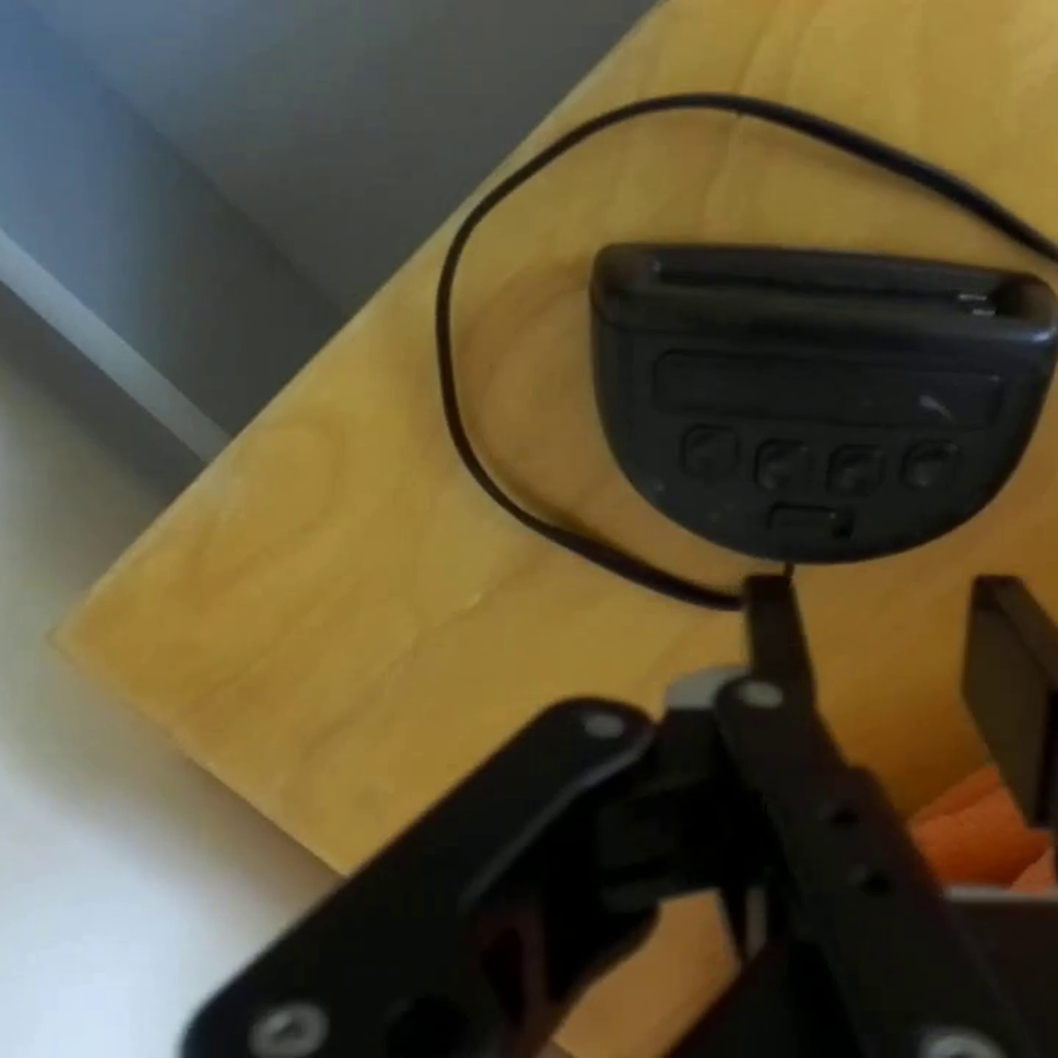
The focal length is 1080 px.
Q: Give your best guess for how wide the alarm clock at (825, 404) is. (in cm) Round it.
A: 9 centimetres
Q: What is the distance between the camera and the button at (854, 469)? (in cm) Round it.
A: 22 centimetres or so.
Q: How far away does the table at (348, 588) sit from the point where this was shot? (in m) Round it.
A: That's 0.28 metres.
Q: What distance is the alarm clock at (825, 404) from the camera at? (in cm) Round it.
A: It's about 22 centimetres away.
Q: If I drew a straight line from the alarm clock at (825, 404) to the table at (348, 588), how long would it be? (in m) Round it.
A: About 0.13 metres, straight-line.
